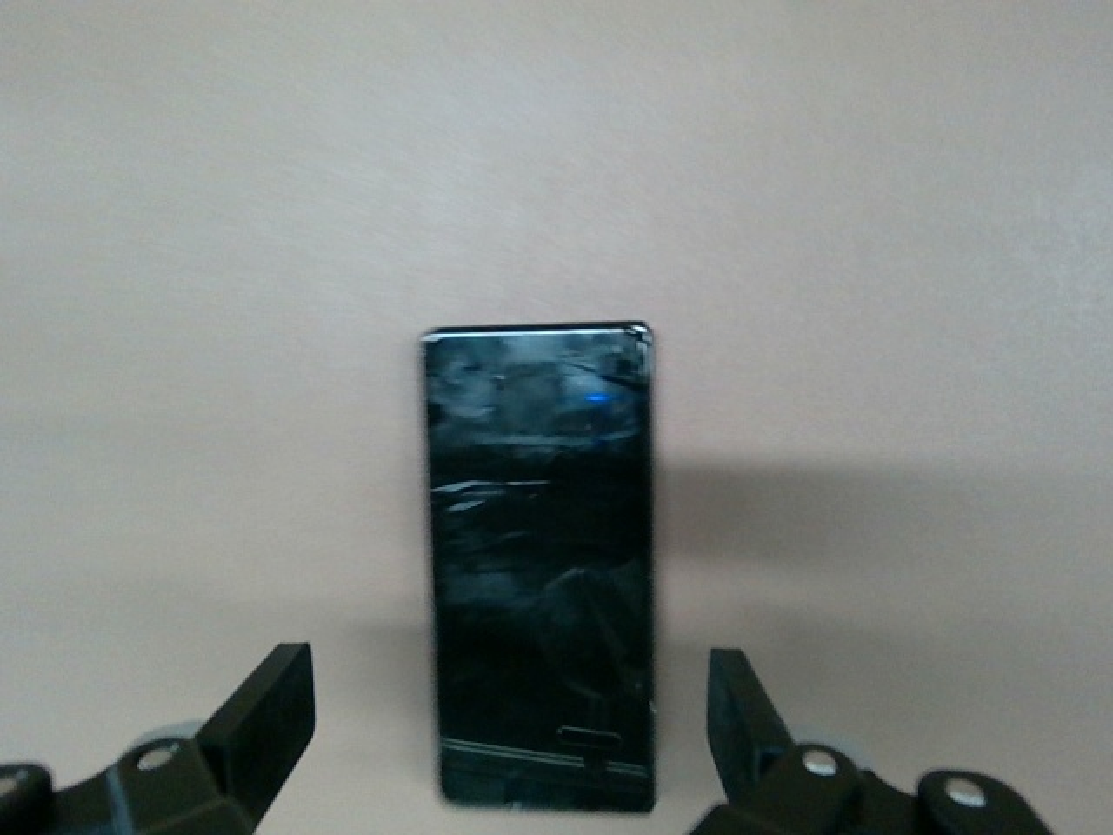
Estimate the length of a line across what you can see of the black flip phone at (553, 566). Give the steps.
Real size: about 7.0 cm
Edges: (433, 567), (651, 566)
Size in the image = sqrt((651 - 433)^2 + (567 - 566)^2) = 218 px
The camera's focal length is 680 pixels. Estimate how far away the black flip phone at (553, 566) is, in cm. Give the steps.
Depth = focal length * real size / size in the image = 680 * 7.0 / 218 = 21.8 cm
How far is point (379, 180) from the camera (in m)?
0.216
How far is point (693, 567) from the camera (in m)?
0.221
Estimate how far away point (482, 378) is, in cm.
21.0
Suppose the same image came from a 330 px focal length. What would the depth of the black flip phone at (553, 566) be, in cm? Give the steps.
Depth = focal length * real size / size in the image = 330 * 7.0 / 218 = 10.6 cm
